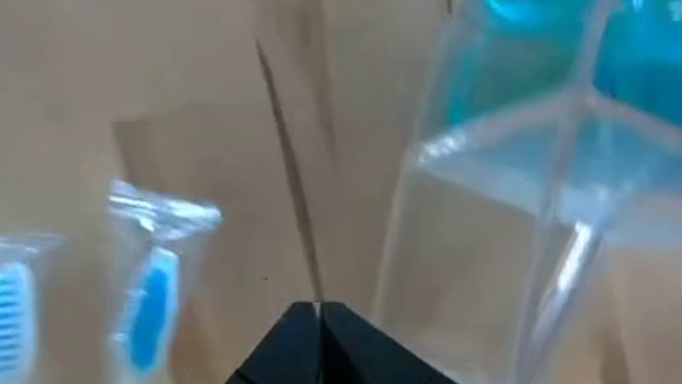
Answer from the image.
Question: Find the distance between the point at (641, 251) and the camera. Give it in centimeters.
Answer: The point at (641, 251) sits about 18.1 centimeters away.

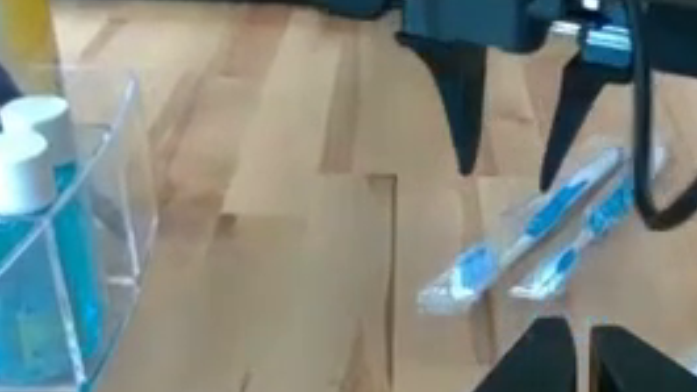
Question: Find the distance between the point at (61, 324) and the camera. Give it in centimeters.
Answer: The point at (61, 324) sits about 31.9 centimeters away.

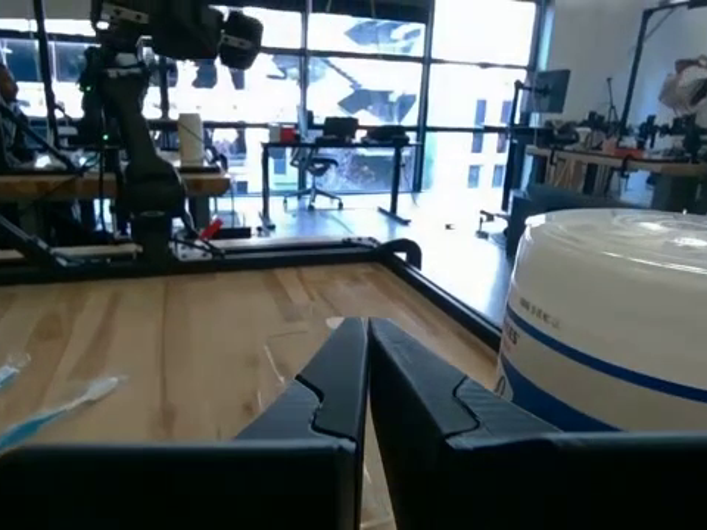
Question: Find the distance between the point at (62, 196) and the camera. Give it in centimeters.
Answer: The point at (62, 196) sits about 151.1 centimeters away.

